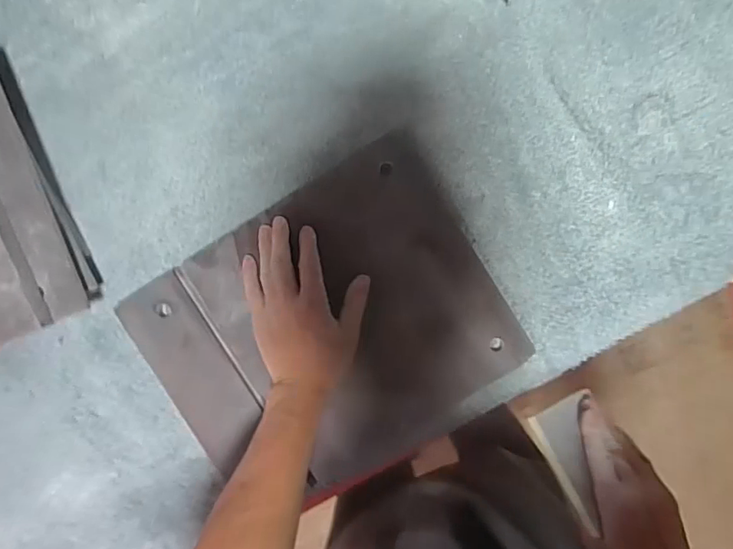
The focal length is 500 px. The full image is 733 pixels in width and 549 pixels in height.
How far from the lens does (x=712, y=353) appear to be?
4.296 ft

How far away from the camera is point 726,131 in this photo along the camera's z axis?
1.732ft

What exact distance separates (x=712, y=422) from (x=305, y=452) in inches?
51.17

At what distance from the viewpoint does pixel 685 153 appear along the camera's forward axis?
53.4 cm

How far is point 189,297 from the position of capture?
548 millimetres

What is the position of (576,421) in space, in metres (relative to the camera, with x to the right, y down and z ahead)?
(0.220, 0.153, 0.519)

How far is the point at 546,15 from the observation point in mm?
528

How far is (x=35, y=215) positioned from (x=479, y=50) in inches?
19.52

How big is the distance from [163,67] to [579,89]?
0.451 meters

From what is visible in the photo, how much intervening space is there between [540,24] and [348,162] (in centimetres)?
25.0

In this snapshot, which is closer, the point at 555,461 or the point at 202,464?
the point at 555,461

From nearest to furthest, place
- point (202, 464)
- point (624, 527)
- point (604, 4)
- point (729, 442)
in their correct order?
1. point (624, 527)
2. point (604, 4)
3. point (202, 464)
4. point (729, 442)

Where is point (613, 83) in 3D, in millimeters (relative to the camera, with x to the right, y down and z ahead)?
(264, -205, 534)

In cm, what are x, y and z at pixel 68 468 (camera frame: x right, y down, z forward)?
(-35.2, 22.9, 58.8)

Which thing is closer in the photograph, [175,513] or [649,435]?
[175,513]

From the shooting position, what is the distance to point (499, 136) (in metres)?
0.537

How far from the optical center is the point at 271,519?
408 millimetres

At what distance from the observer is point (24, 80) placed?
0.553 metres

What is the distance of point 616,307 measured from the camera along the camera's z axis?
543 mm

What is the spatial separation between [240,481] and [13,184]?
1.230 ft

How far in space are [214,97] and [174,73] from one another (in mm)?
50

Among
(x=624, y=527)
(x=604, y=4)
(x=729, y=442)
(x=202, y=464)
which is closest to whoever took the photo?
(x=624, y=527)

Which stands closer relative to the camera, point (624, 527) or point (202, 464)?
point (624, 527)
